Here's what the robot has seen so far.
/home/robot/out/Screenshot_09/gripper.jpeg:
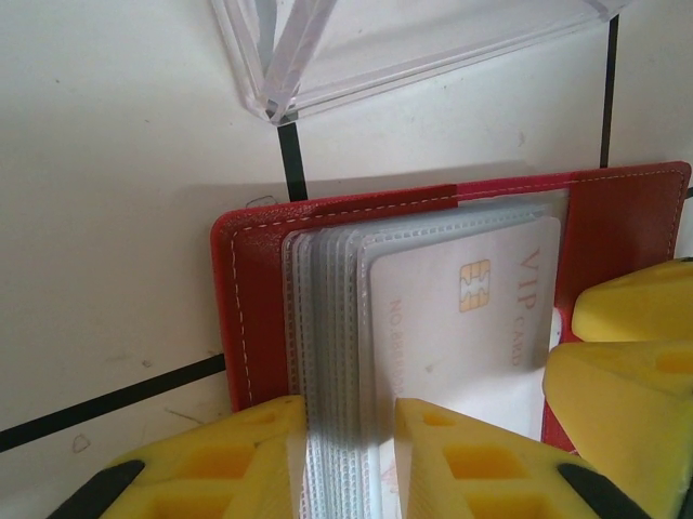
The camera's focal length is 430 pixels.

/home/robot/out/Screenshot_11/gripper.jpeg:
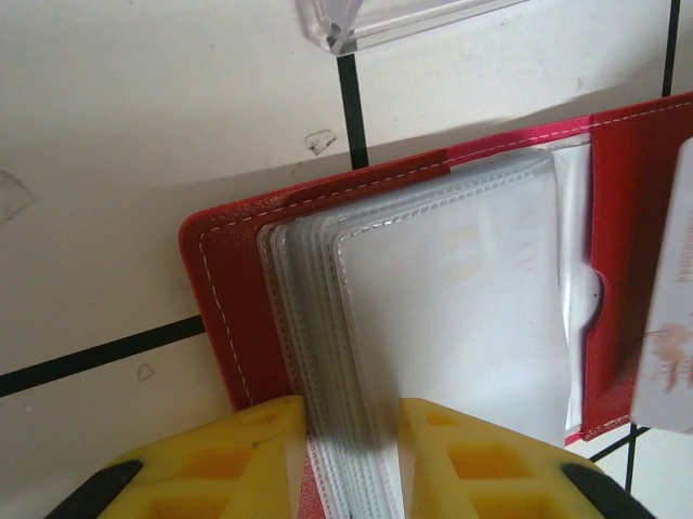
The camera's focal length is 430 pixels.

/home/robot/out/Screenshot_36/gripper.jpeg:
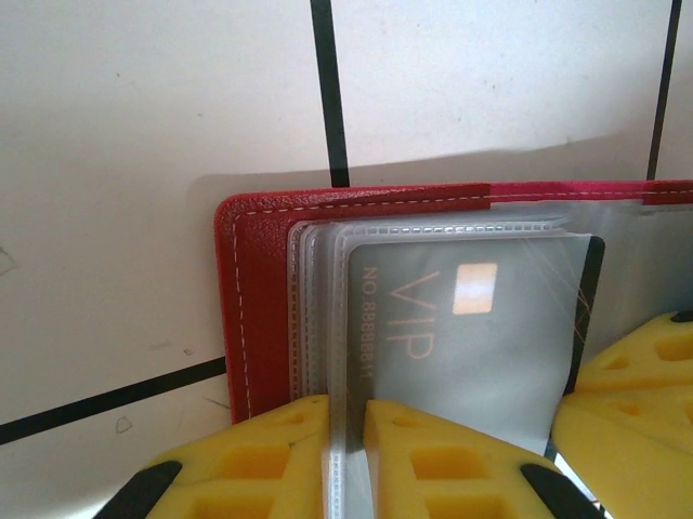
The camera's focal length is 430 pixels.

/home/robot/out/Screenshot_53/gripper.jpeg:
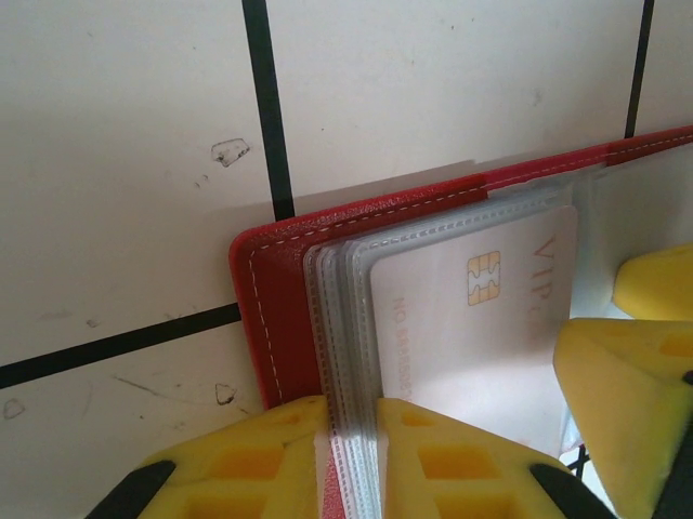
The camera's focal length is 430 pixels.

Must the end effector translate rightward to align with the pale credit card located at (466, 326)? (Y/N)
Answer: Y
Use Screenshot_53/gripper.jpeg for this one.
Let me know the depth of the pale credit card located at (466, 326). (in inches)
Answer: 3.8
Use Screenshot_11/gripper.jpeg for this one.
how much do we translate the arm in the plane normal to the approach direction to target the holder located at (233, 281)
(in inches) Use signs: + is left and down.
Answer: [0.9, -1.3]
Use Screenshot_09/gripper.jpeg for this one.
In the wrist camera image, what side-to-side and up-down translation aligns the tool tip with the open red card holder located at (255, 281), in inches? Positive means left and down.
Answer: [0.7, -1.3]
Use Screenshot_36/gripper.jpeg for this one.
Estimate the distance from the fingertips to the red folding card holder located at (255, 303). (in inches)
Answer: 1.4
